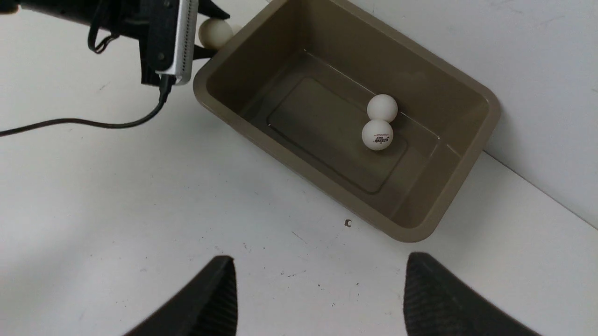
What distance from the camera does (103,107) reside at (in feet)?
1.782

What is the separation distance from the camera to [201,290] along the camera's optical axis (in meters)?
0.094

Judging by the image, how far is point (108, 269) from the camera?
0.465 meters

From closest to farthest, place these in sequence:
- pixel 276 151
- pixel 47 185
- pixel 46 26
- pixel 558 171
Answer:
pixel 276 151
pixel 47 185
pixel 558 171
pixel 46 26

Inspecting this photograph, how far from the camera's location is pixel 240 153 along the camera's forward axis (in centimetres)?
54.2

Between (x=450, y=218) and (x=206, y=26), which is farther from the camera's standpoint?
(x=450, y=218)

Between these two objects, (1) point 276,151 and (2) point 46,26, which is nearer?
(1) point 276,151

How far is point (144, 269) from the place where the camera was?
0.470 meters

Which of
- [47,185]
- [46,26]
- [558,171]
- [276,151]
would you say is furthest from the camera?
[46,26]

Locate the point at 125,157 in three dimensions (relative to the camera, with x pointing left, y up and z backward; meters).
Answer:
(0.222, 0.022, -0.520)

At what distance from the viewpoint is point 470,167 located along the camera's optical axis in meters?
0.465

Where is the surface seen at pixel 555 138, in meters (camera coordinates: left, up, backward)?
(-0.295, 0.045, -0.506)

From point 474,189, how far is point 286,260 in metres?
0.269

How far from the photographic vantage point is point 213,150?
539mm

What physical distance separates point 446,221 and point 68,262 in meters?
0.445

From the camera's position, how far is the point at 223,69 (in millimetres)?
499

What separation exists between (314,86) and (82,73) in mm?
308

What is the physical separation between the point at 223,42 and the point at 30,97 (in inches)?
10.27

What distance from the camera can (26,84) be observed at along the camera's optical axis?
0.543 metres

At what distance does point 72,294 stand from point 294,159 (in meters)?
0.275

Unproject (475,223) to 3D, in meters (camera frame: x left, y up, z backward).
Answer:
(-0.215, -0.062, -0.545)

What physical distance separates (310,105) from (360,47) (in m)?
0.100
